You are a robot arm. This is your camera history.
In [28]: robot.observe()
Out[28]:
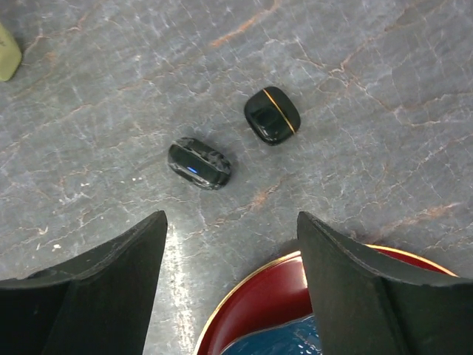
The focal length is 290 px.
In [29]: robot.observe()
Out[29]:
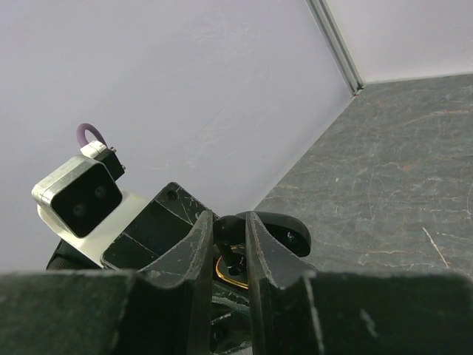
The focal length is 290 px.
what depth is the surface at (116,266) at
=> 18 cm
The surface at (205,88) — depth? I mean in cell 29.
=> 66 cm
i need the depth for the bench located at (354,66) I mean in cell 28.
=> 28 cm
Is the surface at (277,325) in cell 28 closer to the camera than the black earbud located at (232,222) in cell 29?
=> no
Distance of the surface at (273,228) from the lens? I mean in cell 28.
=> 29 cm
